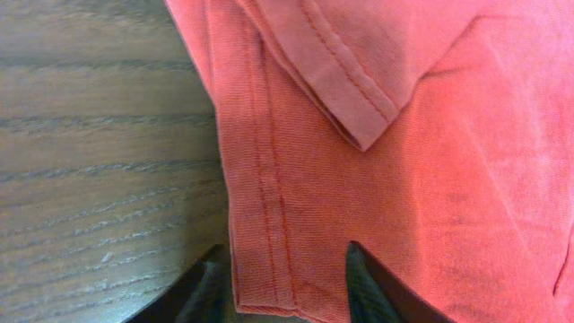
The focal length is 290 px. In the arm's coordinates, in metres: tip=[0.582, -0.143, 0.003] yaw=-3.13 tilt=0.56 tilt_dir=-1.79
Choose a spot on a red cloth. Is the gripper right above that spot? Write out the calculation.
Red cloth: at (435, 77)
Where the gripper would land: (283, 266)
Gap right in the picture ≈ 0.054 m
Gap up in the picture ≈ 0.065 m
Picture right, in the arm's axes = (cos(yaw), sin(yaw)) = (cos(-3.13), sin(-3.13)) = (-1.000, -0.012)
Picture up, in the arm's axes = (-sin(yaw), cos(yaw)) = (0.012, -1.000)
Move = gap right × picture right + gap up × picture up = 0.054 × (-1.000, -0.012) + 0.065 × (0.012, -1.000) = (-0.053, -0.066) m
Goal = tip + move = (0.582, -0.143) + (-0.053, -0.066) = (0.529, -0.209) m
Length of the move = √((-0.053)² + (-0.066)²) = 0.085 m
Lined up (within 0.02 m)? 0.085 ≥ 0.02, so no
